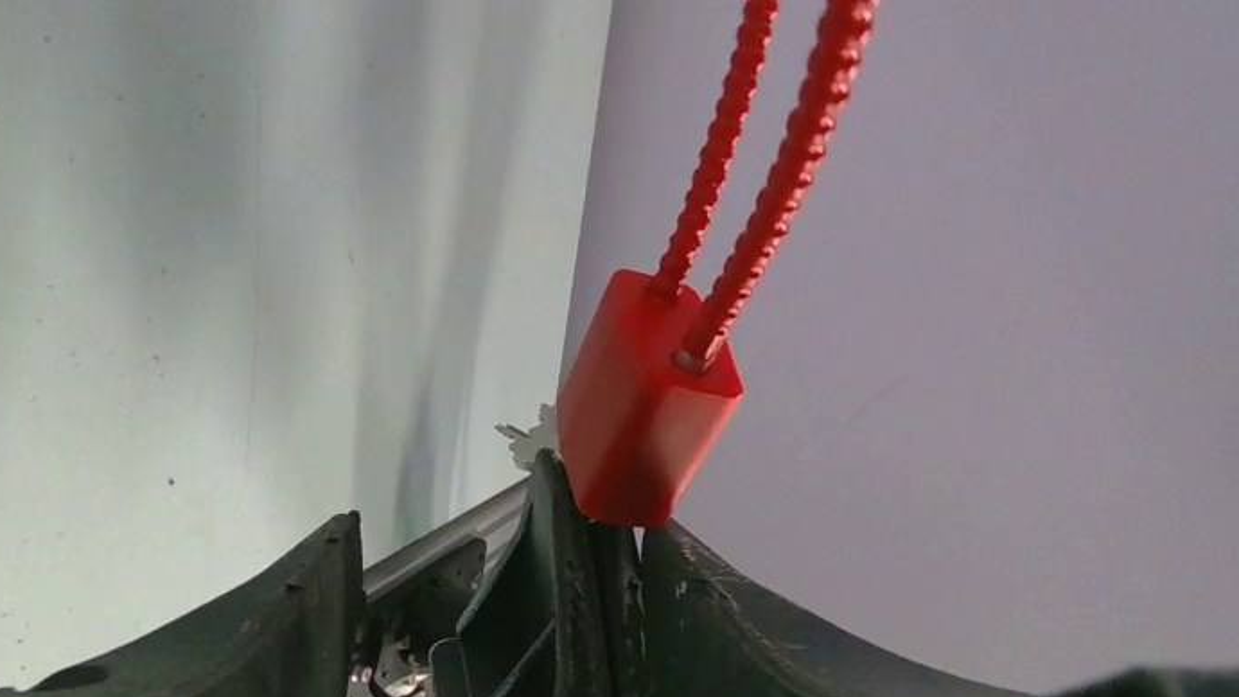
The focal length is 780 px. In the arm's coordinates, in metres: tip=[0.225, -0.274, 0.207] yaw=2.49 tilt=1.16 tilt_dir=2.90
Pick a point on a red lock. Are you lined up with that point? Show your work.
Red lock: at (647, 412)
Spot straight below the gripper: (503, 530)
Offset right in the image ≈ 0.000 m
Offset up in the image ≈ 0.031 m
Image right, in the arm's axes = (cos(yaw), sin(yaw)) = (cos(2.49), sin(2.49)) = (-0.795, 0.606)
Image up, in the arm's axes = (-sin(yaw), cos(yaw)) = (-0.606, -0.795)
Move = offset right · image right + offset up · image up = 0.000 · (-0.795, 0.606) + 0.031 · (-0.606, -0.795) = (-0.019, -0.025) m
Target = tip + move = (0.225, -0.274) + (-0.019, -0.025) = (0.206, -0.299) m
Length of the move = √((-0.019)² + (-0.025)²) = 0.031 m
Lined up (within 0.02 m)? 0.031 ≥ 0.02, so no
